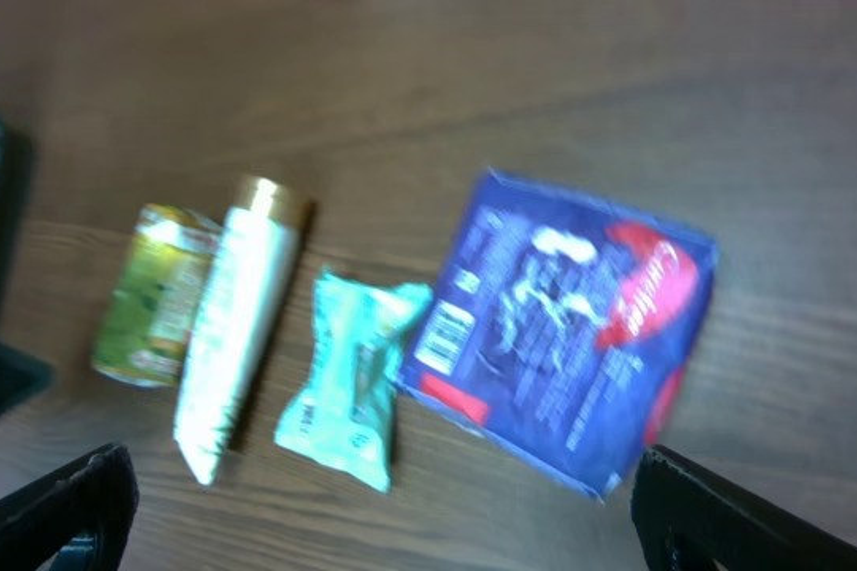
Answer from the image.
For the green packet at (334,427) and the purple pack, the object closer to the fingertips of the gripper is the purple pack.
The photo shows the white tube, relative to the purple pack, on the left.
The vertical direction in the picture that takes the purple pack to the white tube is up.
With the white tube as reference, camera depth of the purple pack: closer.
